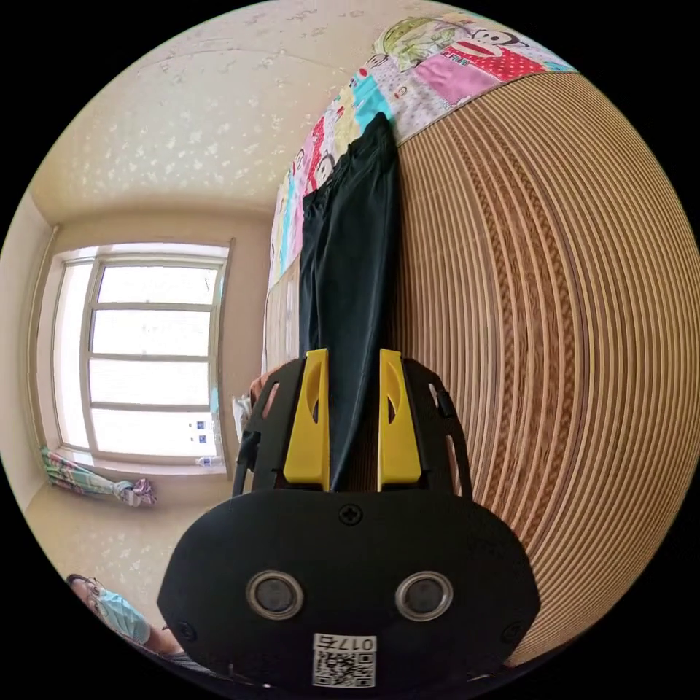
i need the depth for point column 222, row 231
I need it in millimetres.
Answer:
1584 millimetres
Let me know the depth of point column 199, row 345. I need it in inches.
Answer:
69 inches
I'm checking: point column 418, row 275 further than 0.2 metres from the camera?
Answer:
yes
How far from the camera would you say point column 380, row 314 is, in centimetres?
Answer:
31 centimetres
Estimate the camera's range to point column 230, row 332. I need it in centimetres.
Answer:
169 centimetres
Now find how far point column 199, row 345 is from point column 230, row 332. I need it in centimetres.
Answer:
44 centimetres
